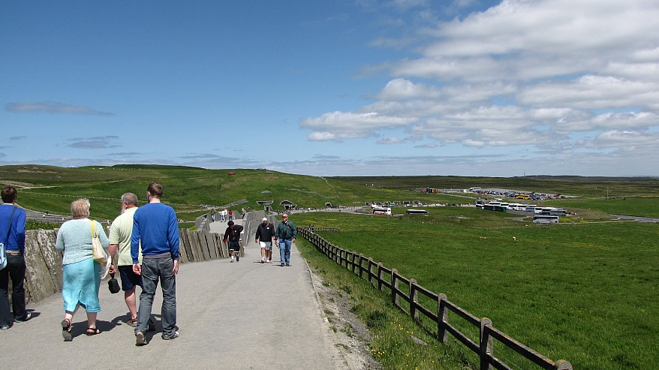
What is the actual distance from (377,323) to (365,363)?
10.3 ft

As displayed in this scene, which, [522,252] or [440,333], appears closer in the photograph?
[440,333]

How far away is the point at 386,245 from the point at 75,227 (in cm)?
3483

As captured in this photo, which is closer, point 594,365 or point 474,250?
point 594,365

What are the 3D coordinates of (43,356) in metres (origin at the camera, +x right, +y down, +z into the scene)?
(-4.16, 2.50, 7.25)

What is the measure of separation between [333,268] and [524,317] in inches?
359

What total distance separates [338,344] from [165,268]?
123 inches

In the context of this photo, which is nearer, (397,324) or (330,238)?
(397,324)

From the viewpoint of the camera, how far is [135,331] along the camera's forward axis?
796 centimetres

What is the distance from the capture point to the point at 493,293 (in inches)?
778

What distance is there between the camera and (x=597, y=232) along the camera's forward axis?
61228 millimetres

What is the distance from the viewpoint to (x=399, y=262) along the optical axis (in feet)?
99.5

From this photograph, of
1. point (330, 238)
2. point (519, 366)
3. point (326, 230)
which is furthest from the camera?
point (326, 230)

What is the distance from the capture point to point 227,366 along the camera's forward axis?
7.02m

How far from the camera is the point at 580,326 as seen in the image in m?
14.5

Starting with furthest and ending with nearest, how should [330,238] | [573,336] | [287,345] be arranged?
1. [330,238]
2. [573,336]
3. [287,345]

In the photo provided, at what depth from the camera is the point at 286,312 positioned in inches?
424

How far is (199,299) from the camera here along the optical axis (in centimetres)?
1208

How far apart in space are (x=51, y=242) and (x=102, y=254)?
3933 millimetres

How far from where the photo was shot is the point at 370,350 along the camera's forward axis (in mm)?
8746

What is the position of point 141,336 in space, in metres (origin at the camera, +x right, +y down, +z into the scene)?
(-2.92, 2.36, 7.75)

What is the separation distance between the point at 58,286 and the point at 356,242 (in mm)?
33891

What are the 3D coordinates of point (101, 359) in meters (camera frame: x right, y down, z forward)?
(-3.29, 2.52, 7.19)
